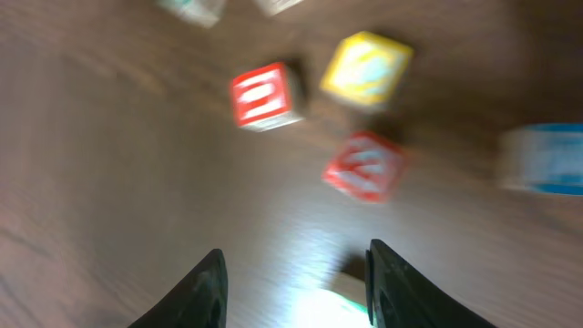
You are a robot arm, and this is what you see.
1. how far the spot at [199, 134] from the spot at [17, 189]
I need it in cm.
22.9
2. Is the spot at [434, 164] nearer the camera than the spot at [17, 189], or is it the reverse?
spot at [434, 164]
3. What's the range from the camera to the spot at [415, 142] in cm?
17.0
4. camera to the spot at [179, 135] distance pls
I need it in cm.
22.8
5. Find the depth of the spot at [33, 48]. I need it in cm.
29.3
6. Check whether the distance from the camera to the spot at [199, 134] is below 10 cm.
no
